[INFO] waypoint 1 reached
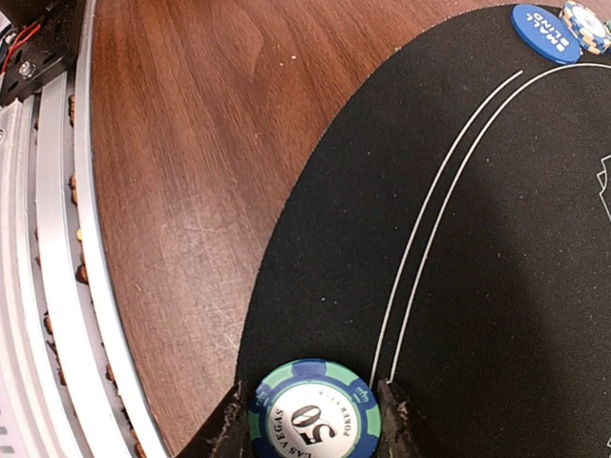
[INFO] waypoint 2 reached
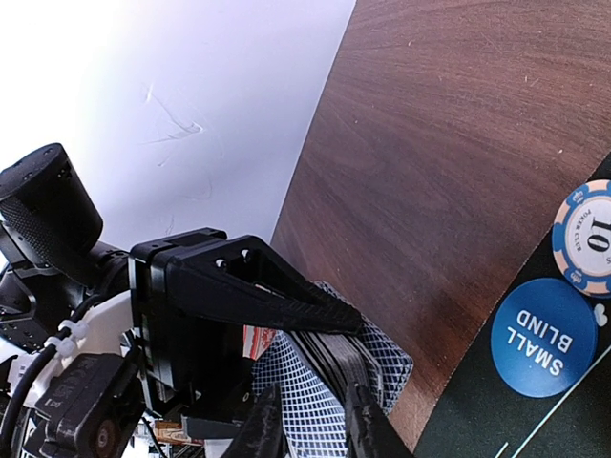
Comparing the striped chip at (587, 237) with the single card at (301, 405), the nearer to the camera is the striped chip.
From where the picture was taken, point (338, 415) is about 4.2 inches away.
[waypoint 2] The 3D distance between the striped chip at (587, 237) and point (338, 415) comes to 4.4 inches.
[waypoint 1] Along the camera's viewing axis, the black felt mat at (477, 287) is 4.0 inches out.
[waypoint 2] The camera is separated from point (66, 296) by 6.4 inches.
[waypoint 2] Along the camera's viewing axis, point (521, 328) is 4.3 inches out.
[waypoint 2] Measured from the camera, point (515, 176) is 5.1 inches away.
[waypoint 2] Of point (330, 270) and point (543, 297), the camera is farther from point (330, 270).
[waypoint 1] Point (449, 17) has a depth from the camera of 5.4 inches.
